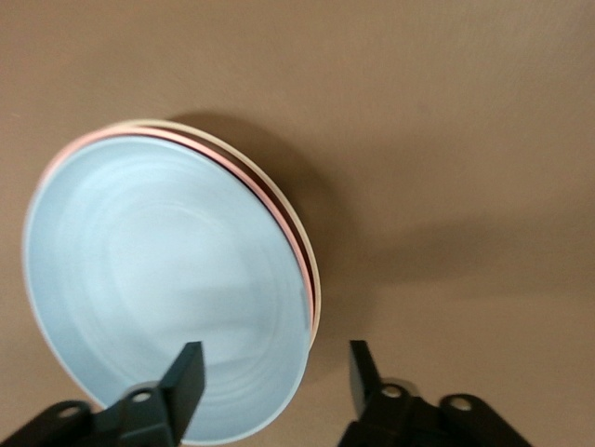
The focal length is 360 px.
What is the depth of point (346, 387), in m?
0.251
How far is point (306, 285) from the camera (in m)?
0.188
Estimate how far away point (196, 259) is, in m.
0.227
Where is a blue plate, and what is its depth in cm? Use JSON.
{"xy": [158, 279], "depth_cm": 24.1}
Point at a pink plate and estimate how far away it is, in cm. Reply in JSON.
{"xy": [84, 144], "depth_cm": 18.9}
